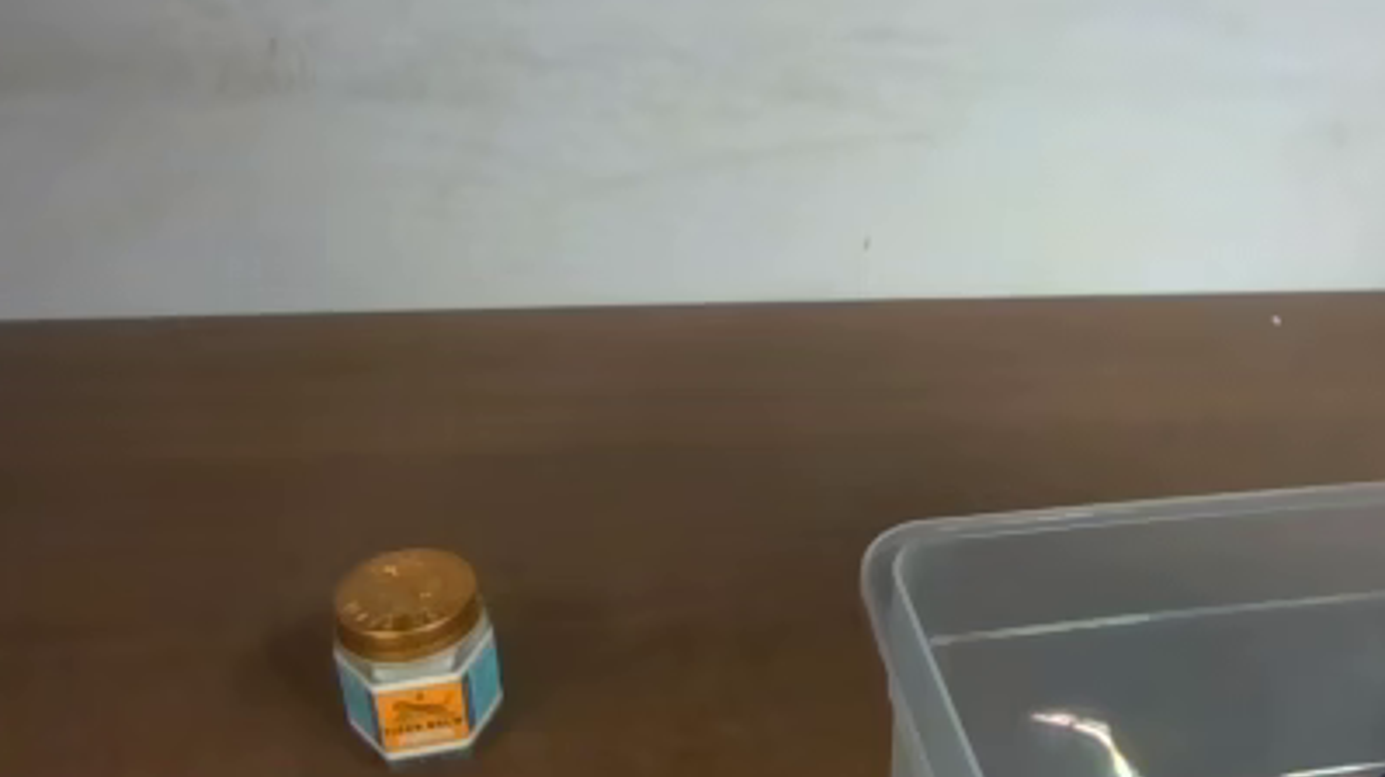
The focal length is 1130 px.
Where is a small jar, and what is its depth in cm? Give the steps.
Position in the image: (418, 653)
Opposite edges: (399, 554), (432, 753)
Size in pixels = sqrt((432 - 399)**2 + (753 - 554)**2) = 202 px
Actual size ~ 5.7 cm
Depth = focal length * actual size / size in pixels = 1130 * 5.7 / 202 = 31.9 cm
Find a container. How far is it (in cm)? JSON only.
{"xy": [1174, 664], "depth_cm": 29.6}
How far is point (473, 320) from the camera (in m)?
0.594
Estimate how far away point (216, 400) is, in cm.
50.6
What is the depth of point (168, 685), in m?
0.348
